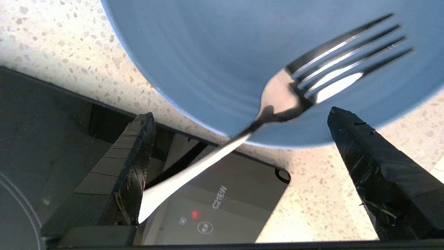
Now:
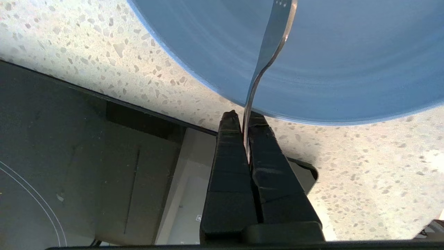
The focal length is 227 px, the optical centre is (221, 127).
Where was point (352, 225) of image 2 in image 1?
[323, 227]
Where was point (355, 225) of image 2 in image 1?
[325, 226]
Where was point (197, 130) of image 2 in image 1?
[185, 136]
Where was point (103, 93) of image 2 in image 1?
[98, 100]
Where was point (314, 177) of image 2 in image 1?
[286, 182]
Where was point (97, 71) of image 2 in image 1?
[95, 80]
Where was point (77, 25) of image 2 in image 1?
[81, 39]
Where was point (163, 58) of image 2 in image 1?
hidden
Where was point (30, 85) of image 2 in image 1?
[29, 91]
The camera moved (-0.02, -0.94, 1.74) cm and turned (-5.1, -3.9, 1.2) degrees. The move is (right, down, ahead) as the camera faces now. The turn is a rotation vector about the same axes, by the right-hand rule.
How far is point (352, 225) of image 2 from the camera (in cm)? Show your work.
Same point in image 1: (323, 227)
Lens distortion: small
Without the rotation = (323, 227) rotated by (5.1, 3.9, -1.2) degrees = (340, 204)
Disparity in y = 204 - 225 = -21 px
Pixels from centre = 204 - 127 = 77 px
Depth = (focal length * move down - pixels from centre * move ahead) / disparity = (227 * (-0.94) - 77 * 1.74) / (-21) = (-213.38 - 133.98) / (-21) = -347.36 / (-21) = 16.5 cm
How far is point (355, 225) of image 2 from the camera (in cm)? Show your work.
Same point in image 1: (325, 226)
Lens distortion: small
Without the rotation = (325, 226) rotated by (5.1, 3.9, -1.2) degrees = (342, 203)
Disparity in y = 203 - 225 = -22 px
Pixels from centre = 203 - 127 = 76 px
Depth = (focal length * move down - pixels from centre * move ahead) / disparity = (227 * (-0.94) - 76 * 1.74) / (-22) = (-213.38 - 132.24) / (-22) = -345.62 / (-22) = 15.7 cm
